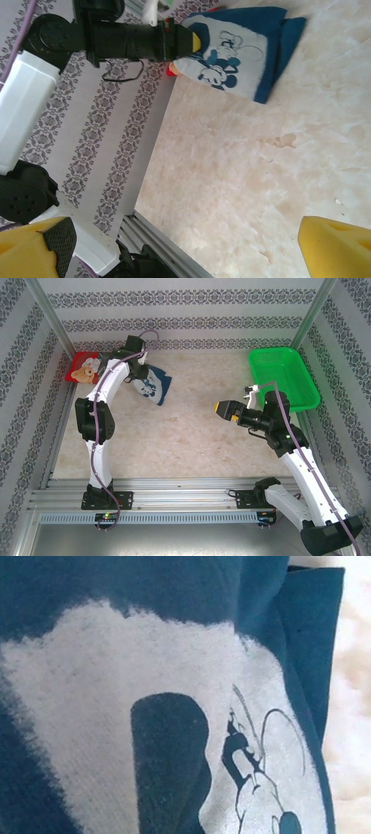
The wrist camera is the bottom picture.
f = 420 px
<question>What is the distance between the camera and the spot at x=171, y=702? Round it. Reply in plain English.</question>
<answer>As far as I can tell, the spot at x=171, y=702 is 8 cm from the camera.</answer>
<question>What's the distance between the spot at x=204, y=810 and the spot at x=105, y=704? Round it. Reply in plain English.</question>
<answer>A straight line from the spot at x=204, y=810 to the spot at x=105, y=704 would be 6 cm long.</answer>
<question>Estimate the camera's range to the spot at x=176, y=713. Round it. Reply in plain English.</question>
<answer>The distance between the lens and the spot at x=176, y=713 is 8 cm.</answer>
<question>please estimate depth for the spot at x=105, y=704
Round it. Reply in plain English.</question>
<answer>Along the camera's viewing axis, the spot at x=105, y=704 is 6 cm out.</answer>
<question>how far away is the spot at x=45, y=672 from the camera in this shot
Round it. Reply in plain English.</question>
<answer>In camera coordinates, the spot at x=45, y=672 has a depth of 6 cm.</answer>
<question>In terms of distance to the camera, which is greater: the spot at x=204, y=810 or the spot at x=347, y=609? Reply in plain English.</question>
<answer>Between the spot at x=204, y=810 and the spot at x=347, y=609, the more distant from the lens is the spot at x=347, y=609.</answer>
<question>Let me know the depth of the spot at x=79, y=794. Round it. Reply in plain English.</question>
<answer>The depth at the spot at x=79, y=794 is 5 cm.</answer>
